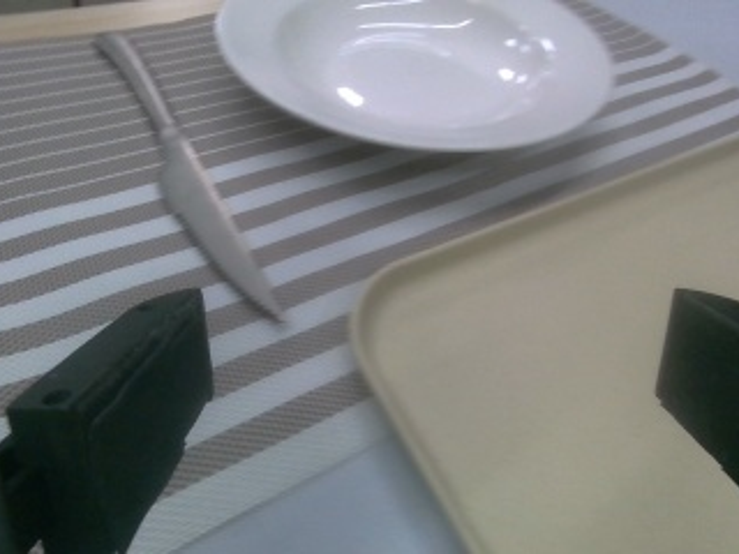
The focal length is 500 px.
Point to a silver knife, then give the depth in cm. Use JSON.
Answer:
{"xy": [199, 201], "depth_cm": 22.0}

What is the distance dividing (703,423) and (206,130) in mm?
242

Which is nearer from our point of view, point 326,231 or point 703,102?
point 326,231

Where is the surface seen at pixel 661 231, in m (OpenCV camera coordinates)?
(0.139, -0.021, 0.233)

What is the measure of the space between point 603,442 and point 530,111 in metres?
0.163

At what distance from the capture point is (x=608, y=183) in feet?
0.772

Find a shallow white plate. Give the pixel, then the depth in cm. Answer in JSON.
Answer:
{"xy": [414, 70], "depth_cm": 30.0}

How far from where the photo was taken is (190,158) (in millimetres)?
237

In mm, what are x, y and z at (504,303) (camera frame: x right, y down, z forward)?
(54, 11, 198)

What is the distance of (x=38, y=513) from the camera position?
0.060 m

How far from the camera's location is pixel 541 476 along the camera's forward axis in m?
0.158

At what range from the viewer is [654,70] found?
33.5 centimetres

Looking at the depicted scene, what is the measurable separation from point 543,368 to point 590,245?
72 mm

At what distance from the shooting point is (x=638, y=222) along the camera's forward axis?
0.235 m

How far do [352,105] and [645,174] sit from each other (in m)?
0.154

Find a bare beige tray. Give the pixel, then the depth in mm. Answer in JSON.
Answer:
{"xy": [608, 266], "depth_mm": 216}

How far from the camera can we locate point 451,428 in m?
0.165

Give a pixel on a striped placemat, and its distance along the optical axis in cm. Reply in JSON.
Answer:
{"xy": [42, 148], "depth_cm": 23.4}

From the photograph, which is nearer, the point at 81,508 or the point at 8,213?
the point at 81,508

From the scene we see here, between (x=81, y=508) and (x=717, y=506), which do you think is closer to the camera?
(x=81, y=508)

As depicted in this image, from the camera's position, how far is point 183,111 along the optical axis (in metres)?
0.262
